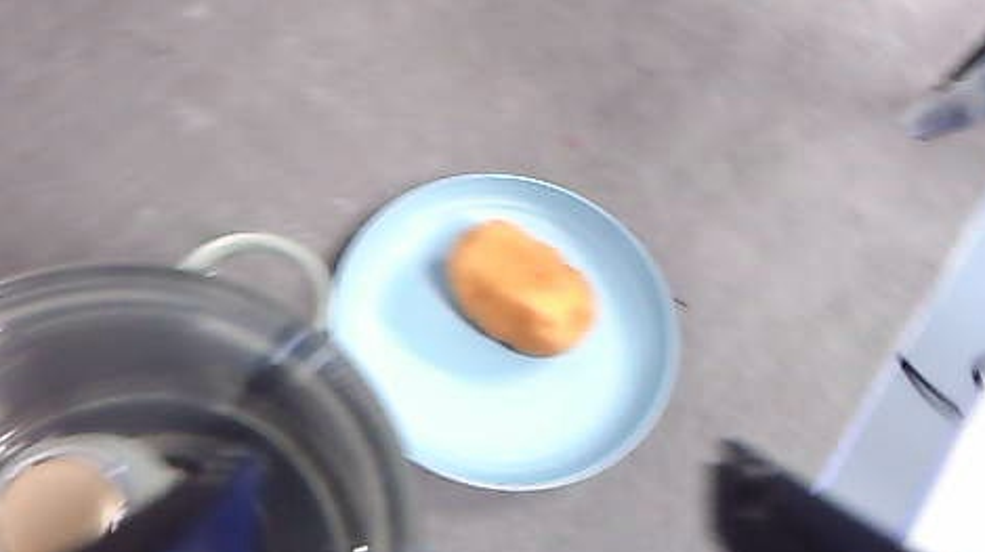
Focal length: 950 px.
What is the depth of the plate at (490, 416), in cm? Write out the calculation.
Physical size ≈ 20.5 cm
Edge pixels: (423, 184), (599, 470)
Size in the image = √((599 - 423)² + (470 - 184)²) = 336 px
Depth = focal length × physical size / size in the image = 950 × 20.5 / 336 = 58.0 cm
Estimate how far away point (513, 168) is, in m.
0.633
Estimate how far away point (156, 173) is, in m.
0.589
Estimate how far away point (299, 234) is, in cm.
58.5
